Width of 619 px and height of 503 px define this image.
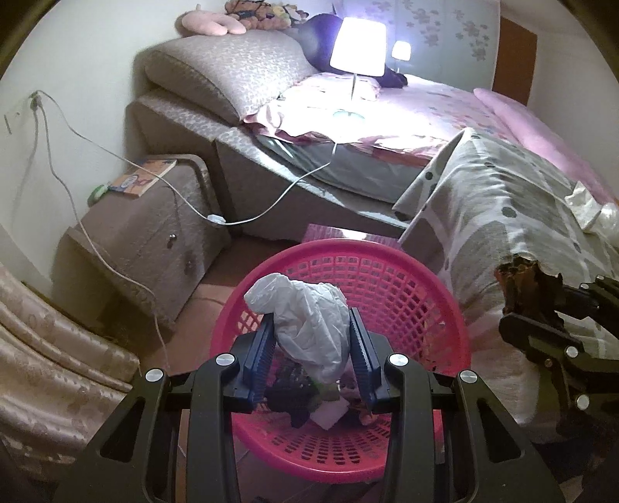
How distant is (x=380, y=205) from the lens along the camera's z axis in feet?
2.25

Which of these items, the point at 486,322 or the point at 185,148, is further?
the point at 185,148

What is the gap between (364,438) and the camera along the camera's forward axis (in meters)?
0.18

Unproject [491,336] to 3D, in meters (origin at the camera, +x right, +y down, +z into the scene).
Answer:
(0.145, 0.063, 0.143)

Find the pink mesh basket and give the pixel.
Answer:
(406,279)

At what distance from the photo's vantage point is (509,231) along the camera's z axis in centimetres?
15.8

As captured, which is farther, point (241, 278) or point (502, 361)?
point (241, 278)

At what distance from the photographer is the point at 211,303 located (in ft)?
2.69

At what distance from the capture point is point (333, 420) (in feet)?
0.74

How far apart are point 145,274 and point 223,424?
69.5 centimetres

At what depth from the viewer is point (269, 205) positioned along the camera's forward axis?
30.69 inches

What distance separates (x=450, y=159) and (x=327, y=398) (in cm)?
36.9

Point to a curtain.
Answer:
(47, 348)

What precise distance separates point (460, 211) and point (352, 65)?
57.0 centimetres

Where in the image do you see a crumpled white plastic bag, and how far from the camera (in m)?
[306,310], 0.105 m

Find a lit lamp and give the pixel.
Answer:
(358, 47)

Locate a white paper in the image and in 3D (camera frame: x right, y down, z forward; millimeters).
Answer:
[329,416], at (22, 180, 227)

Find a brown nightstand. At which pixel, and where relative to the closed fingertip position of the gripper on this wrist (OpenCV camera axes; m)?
(155,232), offset (-0.443, -0.106, 0.452)

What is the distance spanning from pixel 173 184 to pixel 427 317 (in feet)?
2.35

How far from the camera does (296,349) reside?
0.331 feet

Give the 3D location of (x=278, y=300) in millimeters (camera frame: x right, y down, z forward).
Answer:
(-14, 20, 109)

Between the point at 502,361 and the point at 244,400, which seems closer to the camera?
the point at 244,400

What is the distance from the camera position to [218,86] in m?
0.60
